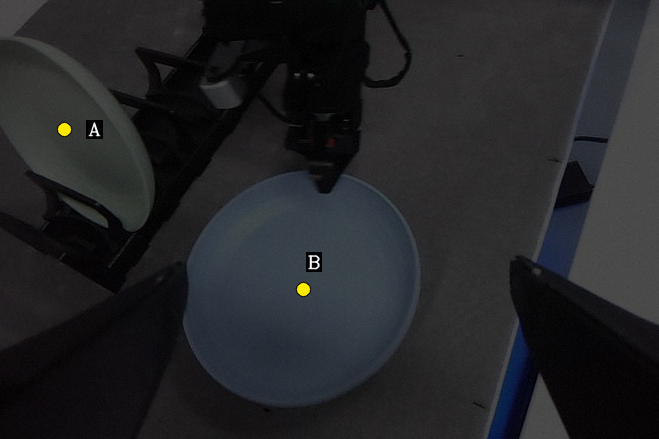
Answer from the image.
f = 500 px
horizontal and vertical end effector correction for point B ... left: 4.0 cm, down: 17.4 cm
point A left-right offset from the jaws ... left: 26.7 cm
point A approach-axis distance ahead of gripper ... 34.3 cm
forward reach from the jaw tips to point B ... 25.7 cm
